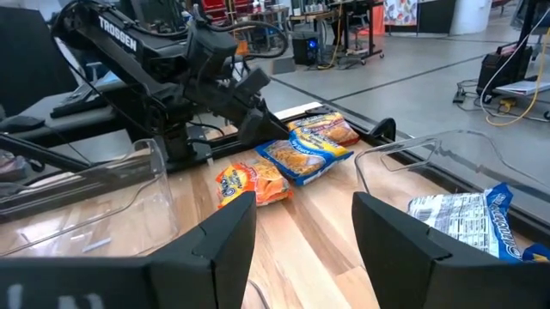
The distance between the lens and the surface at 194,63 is 429 millimeters.
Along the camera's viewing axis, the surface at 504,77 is 2728 millimeters out.
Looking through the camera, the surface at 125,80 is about 532 millimeters away.
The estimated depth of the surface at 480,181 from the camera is 387 millimeters.
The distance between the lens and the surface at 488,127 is 2299 millimeters.
